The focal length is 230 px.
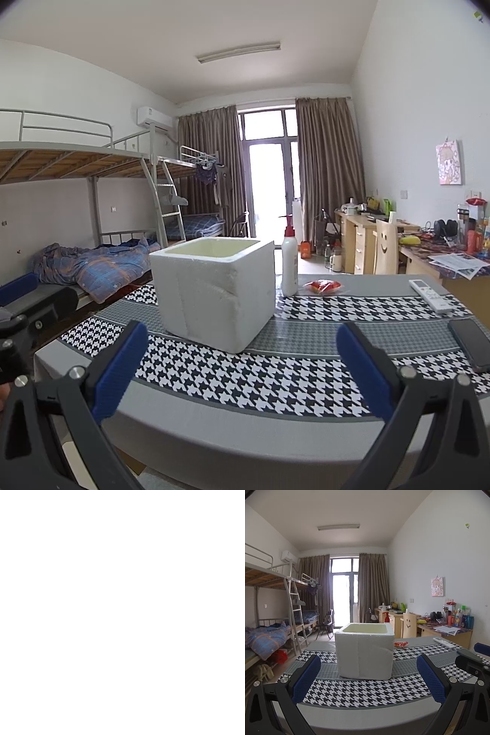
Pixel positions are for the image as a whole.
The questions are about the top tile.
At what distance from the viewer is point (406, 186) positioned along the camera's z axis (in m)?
1.871

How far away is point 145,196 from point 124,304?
3.299 meters

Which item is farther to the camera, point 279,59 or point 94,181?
point 279,59

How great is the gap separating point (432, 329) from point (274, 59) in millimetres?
3838

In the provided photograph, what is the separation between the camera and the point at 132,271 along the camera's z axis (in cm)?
157.8

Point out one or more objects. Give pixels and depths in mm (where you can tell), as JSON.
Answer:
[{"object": "white pump bottle", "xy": [289, 260], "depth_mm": 549}, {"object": "black phone", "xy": [474, 345]}, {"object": "white remote", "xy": [430, 296], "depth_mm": 415}, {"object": "small red soft packet", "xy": [323, 286], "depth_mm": 559}]

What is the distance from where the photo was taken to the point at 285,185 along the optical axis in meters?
4.081

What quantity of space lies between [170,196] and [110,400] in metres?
2.447

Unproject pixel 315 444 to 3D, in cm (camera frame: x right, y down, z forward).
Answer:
(7.7, 21.3, 17.1)

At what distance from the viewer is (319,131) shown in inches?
139.99

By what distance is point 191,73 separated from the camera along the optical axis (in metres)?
2.981

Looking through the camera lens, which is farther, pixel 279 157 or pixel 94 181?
pixel 279 157

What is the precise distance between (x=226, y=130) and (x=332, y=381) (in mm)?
4368

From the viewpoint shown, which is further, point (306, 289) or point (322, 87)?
point (322, 87)

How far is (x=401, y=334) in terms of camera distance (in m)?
0.341

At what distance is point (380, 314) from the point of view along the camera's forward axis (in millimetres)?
428

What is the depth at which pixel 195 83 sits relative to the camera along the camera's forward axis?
3.321 m

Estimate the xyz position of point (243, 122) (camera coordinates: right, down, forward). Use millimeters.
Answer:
(-25, -2369, 4035)
